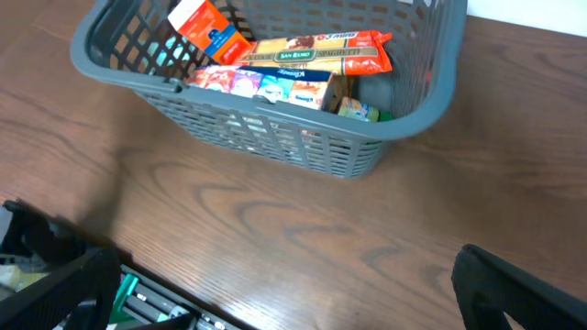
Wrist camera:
Next: depth of the spot at pixel x=281, y=170 minus depth of the whole basket @ x=274, y=137. (in cm) Answer: The distance from the camera to the spot at pixel x=281, y=170 minus the distance to the whole basket @ x=274, y=137 comes out to 15.8 centimetres.
Is it the case that the spot at pixel x=67, y=106 lies farther from the camera than the spot at pixel x=254, y=248? Answer: Yes
What distance separates the spot at pixel x=235, y=93 from the camera (cm)? Answer: The distance from the camera to the spot at pixel x=235, y=93 comes out to 47.3 centimetres.
Say how far the whole basket @ x=274, y=137 is from the spot at pixel x=281, y=170. (in cm) Answer: The Euclidean distance from the whole basket @ x=274, y=137 to the spot at pixel x=281, y=170 measures 16.5 centimetres.
In terms of distance to the camera, which is greater: the spot at pixel x=170, y=112 or the spot at pixel x=188, y=278? Answer: Of the two, the spot at pixel x=170, y=112 and the spot at pixel x=188, y=278, the farther is the spot at pixel x=188, y=278.
Give me the range from the camera to the spot at pixel x=294, y=50. (in cm) Answer: The z-distance from the camera to the spot at pixel x=294, y=50 is 51.9 centimetres.
Any idea how far the spot at pixel x=170, y=112 is from the spot at pixel x=67, y=106 (cm)? Answer: The spot at pixel x=170, y=112 and the spot at pixel x=67, y=106 sit about 43.9 centimetres from each other.
